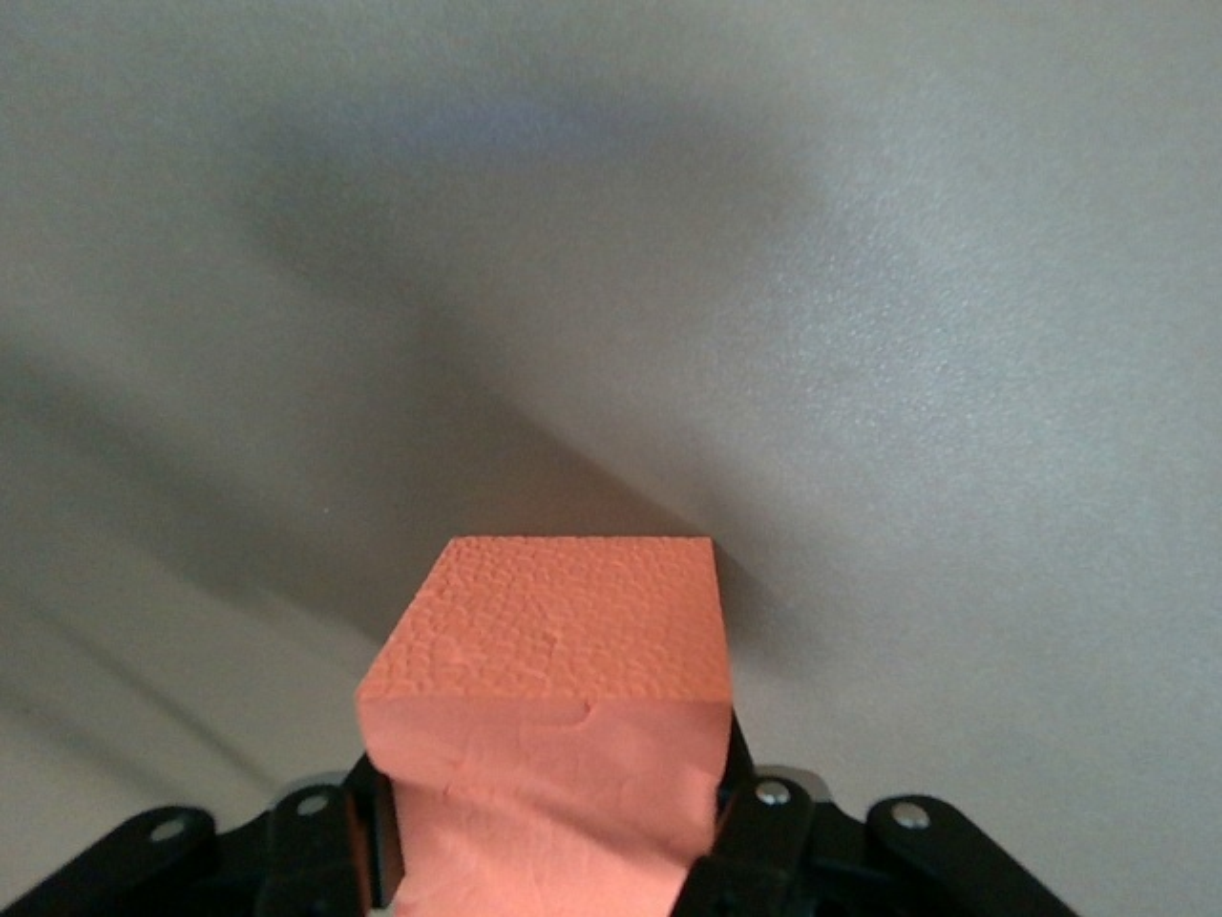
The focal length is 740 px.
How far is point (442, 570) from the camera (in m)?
0.157
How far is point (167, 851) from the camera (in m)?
0.102
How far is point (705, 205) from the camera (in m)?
0.147
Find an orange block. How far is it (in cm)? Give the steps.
Position in the image: (545, 696)
Endpoints: (361, 726), (728, 726)
Apparent size = 728 - 361 = 367 px
Physical size ~ 5.9 cm
Distance from the camera = focal length * physical size / apparent size = 740 * 5.9 / 367 = 11.9 cm
